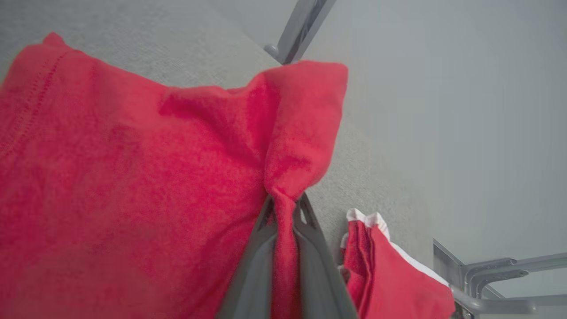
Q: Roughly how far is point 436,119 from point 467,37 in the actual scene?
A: 7.5 inches
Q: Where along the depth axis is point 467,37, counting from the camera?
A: 16.3 inches
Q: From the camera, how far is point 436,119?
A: 21.3 inches
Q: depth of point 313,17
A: 20.2 inches
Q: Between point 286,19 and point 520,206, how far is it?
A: 32.0 inches
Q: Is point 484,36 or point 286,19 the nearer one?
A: point 484,36
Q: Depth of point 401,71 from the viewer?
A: 20.0 inches
